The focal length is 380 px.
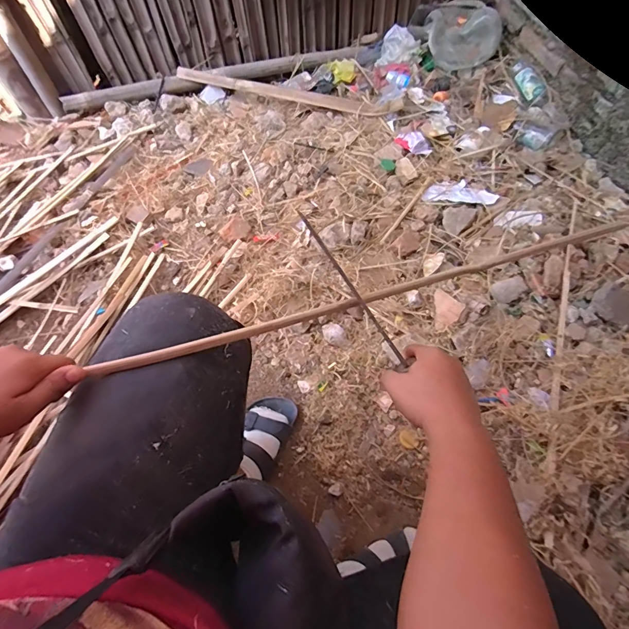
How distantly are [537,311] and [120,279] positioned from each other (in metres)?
0.982

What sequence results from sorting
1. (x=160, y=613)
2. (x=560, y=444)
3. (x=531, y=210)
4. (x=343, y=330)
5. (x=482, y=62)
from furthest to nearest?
1. (x=482, y=62)
2. (x=531, y=210)
3. (x=343, y=330)
4. (x=560, y=444)
5. (x=160, y=613)

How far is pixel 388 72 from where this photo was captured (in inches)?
48.17

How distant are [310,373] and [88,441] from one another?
0.487 m

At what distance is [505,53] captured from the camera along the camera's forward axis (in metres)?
1.255

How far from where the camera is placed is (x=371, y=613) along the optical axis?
1.059 feet

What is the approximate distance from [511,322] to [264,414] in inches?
22.03

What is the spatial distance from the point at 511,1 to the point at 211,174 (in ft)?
3.673

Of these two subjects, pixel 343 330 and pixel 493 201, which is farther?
pixel 493 201

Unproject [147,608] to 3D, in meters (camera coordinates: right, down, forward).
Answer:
(-0.120, 0.213, 0.274)

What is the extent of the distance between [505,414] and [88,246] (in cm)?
103.9

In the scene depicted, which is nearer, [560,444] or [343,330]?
[560,444]

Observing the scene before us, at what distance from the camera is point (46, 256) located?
3.249 feet

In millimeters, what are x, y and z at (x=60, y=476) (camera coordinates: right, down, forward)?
(-247, 158, 369)

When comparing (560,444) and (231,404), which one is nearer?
(231,404)

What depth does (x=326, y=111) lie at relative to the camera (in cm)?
119.6

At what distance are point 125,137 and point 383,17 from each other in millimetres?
946

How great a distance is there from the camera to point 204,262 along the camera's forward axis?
3.174 feet

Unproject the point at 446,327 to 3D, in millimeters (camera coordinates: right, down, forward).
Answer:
(286, 29, 823)

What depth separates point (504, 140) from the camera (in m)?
1.065

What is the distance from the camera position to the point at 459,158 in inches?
42.57

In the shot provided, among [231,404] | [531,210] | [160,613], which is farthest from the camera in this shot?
[531,210]

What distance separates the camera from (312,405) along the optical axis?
0.790 m
